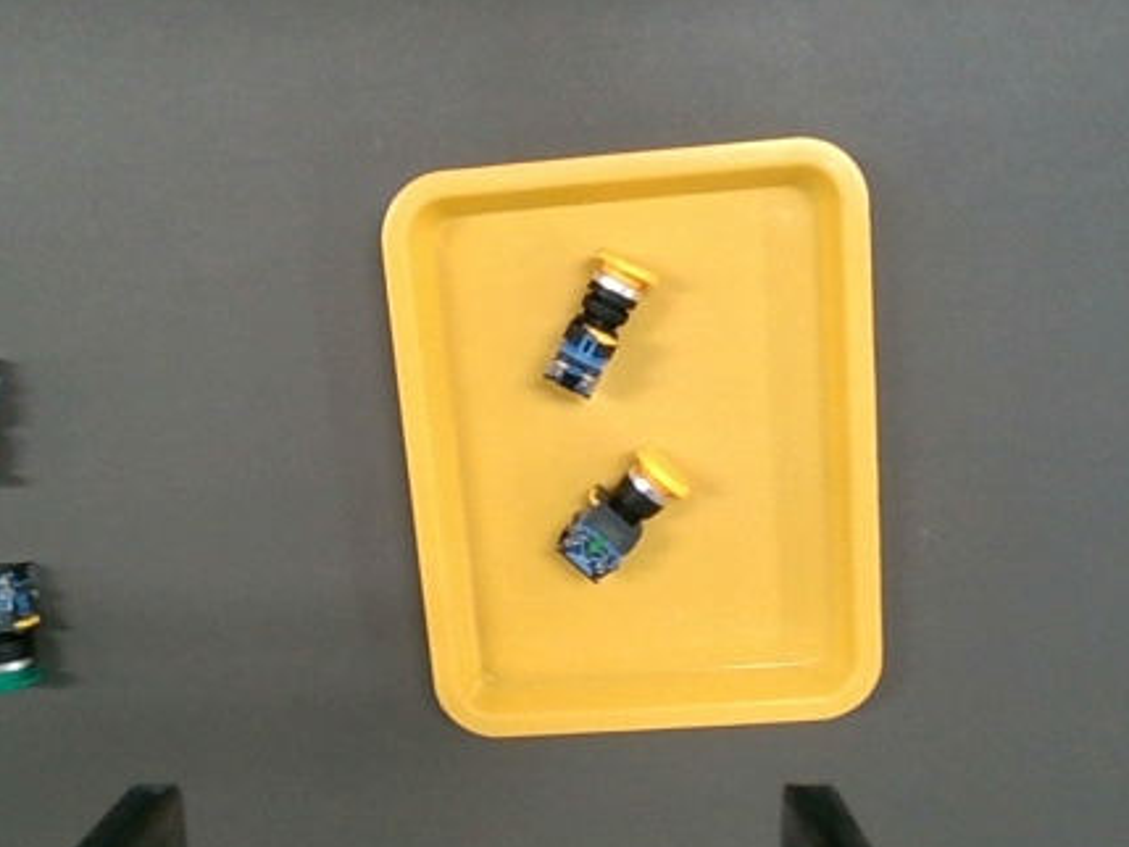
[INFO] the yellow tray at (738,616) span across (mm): 262
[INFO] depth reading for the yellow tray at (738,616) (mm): 618
